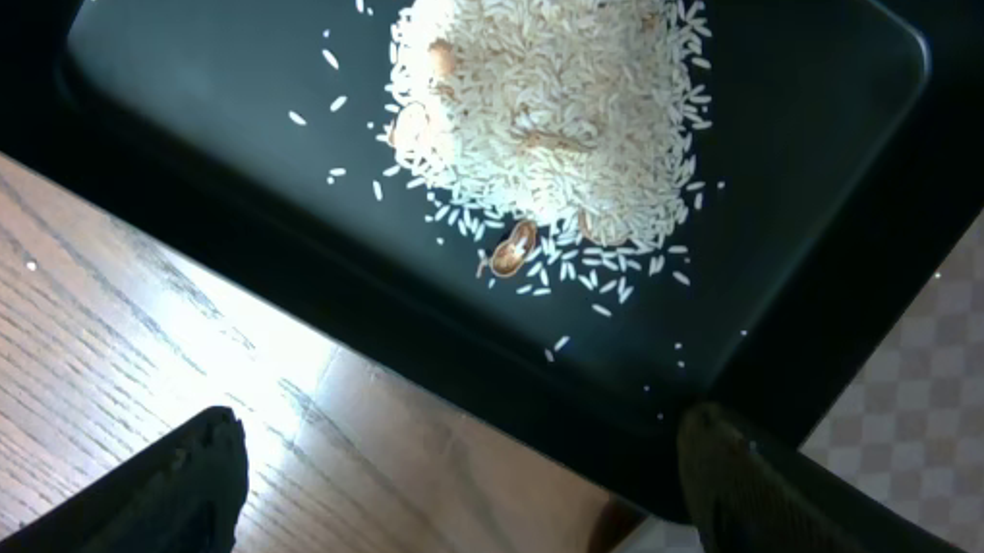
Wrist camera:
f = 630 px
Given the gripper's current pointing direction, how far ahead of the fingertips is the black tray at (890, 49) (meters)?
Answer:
0.140 m more.
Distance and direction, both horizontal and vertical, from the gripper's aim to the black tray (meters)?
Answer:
You'd go 0.144 m right and 0.031 m up.
